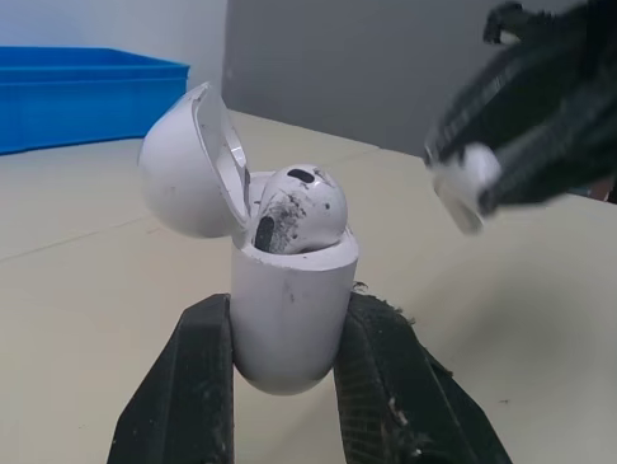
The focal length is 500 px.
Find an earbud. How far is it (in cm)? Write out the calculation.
Position in the image: (305, 207)
Edge pixels: (259, 209), (347, 209)
Apparent span = 347 − 259 = 88 px
Physical span ≈ 1.3 cm
Distance = focal length × physical span ÷ apparent span = 500 × 1.3 ÷ 88 = 7.4 cm
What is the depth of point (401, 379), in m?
0.066
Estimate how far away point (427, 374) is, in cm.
6.7
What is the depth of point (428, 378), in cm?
6.7
